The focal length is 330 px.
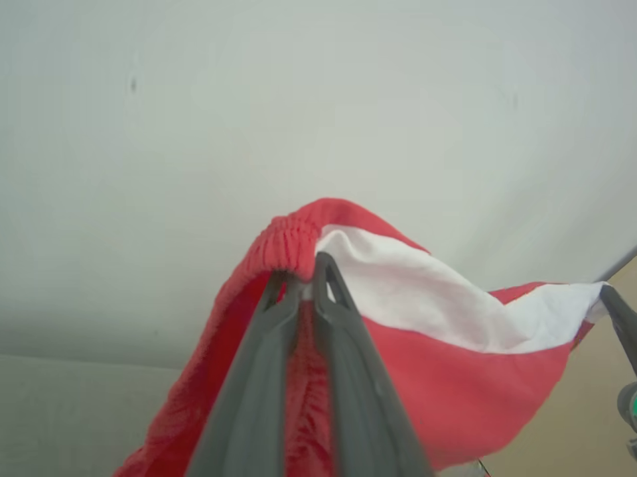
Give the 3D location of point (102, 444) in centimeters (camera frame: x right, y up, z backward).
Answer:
(-18.1, -17.5, -25.8)

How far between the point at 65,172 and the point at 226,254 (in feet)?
0.69

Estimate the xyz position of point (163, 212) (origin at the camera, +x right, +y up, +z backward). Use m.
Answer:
(-0.184, 0.032, -0.372)

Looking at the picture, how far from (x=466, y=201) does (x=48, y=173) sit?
0.60 metres

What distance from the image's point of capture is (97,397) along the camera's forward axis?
0.943 ft

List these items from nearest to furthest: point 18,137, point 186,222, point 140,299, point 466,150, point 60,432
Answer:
point 60,432, point 18,137, point 186,222, point 140,299, point 466,150

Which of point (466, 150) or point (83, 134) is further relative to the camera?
point (466, 150)

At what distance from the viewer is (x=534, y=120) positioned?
0.52 metres

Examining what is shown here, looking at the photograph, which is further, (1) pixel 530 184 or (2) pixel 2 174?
(1) pixel 530 184

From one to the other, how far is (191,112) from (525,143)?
52.3 cm

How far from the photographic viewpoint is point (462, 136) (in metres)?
0.48

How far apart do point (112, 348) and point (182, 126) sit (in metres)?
0.36

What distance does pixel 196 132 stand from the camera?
13.09 inches

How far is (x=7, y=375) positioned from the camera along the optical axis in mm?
248

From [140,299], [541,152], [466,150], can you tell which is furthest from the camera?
[541,152]

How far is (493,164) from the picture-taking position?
54.8 centimetres

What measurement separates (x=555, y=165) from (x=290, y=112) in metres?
0.53

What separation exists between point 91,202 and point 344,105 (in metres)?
0.31

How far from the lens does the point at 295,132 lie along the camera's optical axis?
0.38 meters

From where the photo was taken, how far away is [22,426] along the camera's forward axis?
0.23m

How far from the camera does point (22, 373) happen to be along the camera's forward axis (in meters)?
0.26

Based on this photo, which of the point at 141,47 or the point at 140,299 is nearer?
the point at 141,47

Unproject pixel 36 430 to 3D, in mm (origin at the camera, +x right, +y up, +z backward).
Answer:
(-221, -153, -233)
